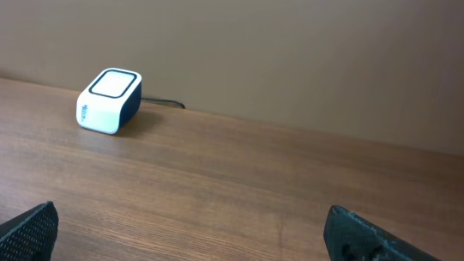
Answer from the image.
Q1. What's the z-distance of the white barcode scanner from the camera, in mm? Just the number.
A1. 496

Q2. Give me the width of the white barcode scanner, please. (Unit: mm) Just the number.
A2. 109

